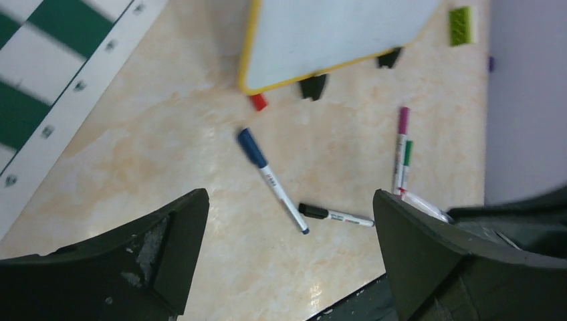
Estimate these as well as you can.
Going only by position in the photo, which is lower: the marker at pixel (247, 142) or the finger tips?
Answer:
the finger tips
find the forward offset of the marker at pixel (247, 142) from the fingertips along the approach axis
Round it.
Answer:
about 0.11 meters
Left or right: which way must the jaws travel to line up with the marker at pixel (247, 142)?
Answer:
left
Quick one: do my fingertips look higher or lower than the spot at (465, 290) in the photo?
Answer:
higher
